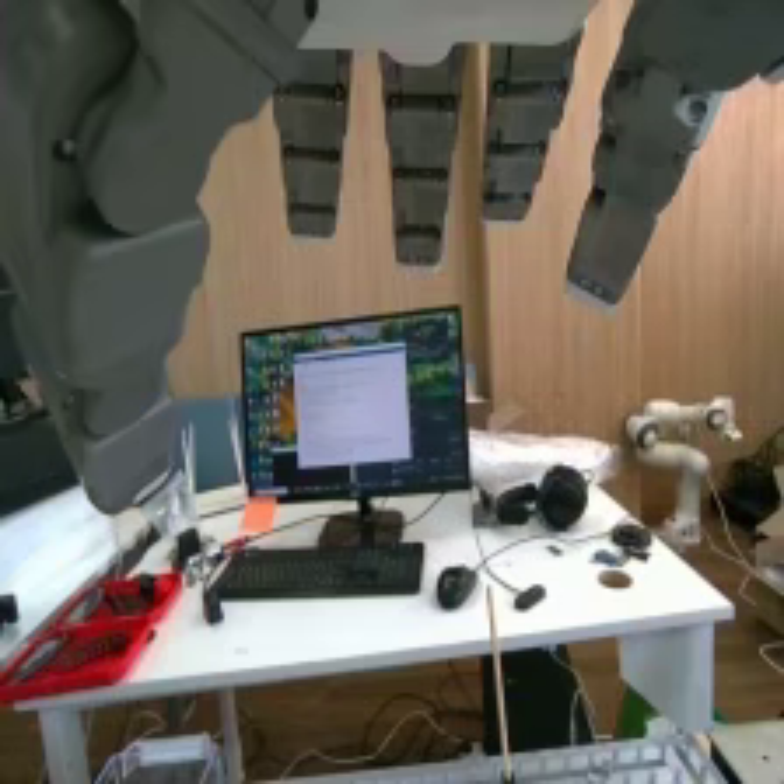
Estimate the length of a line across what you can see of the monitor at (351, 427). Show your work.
Actual size ≈ 52.4 cm
Edge pixels: (247, 434), (464, 420)
Size in the image = √((464 − 247)² + (434 − 420)²) = 217 px
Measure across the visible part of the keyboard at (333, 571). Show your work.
Actual size ≈ 43.6 cm
Edge pixels: (218, 577), (421, 568)
Size in the image = √((421 − 218)² + (577 − 568)²) = 203 px
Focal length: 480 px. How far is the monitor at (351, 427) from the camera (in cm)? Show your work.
Depth = focal length × actual size / size in the image = 480 × 52.4 / 217 = 115.9 cm
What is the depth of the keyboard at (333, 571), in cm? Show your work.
Depth = focal length × actual size / size in the image = 480 × 43.6 / 203 = 103.1 cm
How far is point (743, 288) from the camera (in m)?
2.774
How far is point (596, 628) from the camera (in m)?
0.789
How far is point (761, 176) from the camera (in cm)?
269.1
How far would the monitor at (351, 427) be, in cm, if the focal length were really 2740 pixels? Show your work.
Depth = focal length × actual size / size in the image = 2740 × 52.4 / 217 = 661.6 cm
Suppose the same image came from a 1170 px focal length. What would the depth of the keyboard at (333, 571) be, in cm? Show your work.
Depth = focal length × actual size / size in the image = 1170 × 43.6 / 203 = 251.3 cm
